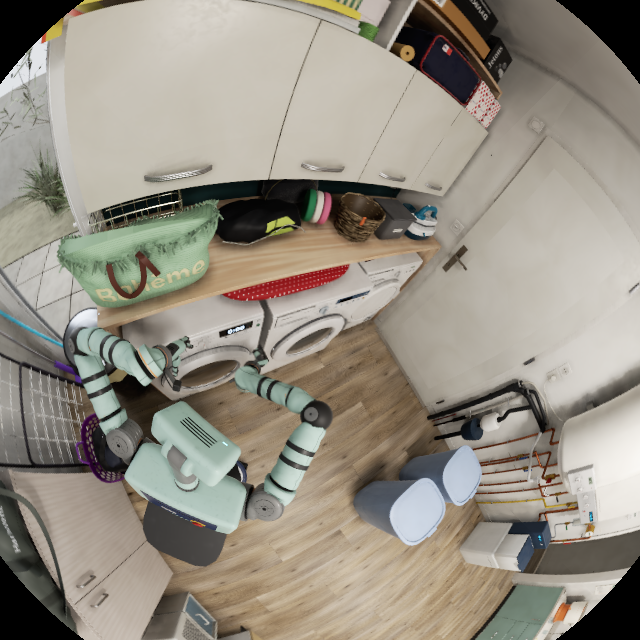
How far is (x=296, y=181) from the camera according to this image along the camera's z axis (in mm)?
974

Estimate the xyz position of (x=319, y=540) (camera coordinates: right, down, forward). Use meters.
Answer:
(-0.003, 1.512, 1.150)

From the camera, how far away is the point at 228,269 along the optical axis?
0.796 meters

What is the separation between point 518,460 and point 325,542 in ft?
5.137

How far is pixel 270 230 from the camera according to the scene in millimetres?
859

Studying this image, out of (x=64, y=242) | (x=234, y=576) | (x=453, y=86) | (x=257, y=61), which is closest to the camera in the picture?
(x=257, y=61)

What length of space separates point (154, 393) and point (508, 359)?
7.858 feet

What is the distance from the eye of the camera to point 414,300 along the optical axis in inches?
70.40

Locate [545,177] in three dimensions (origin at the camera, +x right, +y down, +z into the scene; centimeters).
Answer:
(119.8, -75.7, 69.7)

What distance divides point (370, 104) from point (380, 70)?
13.9 cm

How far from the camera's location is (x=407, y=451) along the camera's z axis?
66.73 inches

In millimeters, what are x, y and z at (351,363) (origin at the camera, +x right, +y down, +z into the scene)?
(263, 363, 1965)

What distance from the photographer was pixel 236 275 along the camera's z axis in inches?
31.25

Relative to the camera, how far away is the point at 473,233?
1216 millimetres

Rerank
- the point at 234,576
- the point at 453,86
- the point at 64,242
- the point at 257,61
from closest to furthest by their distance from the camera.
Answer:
the point at 257,61, the point at 64,242, the point at 453,86, the point at 234,576

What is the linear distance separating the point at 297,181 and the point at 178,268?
0.697 meters

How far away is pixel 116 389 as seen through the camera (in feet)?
3.338

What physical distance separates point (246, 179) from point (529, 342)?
1.686 m

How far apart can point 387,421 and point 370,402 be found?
8.73 inches

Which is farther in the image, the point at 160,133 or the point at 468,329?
the point at 468,329

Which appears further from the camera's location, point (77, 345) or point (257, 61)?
point (77, 345)

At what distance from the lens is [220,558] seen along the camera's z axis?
890 millimetres

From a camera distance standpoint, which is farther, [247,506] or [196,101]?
[247,506]
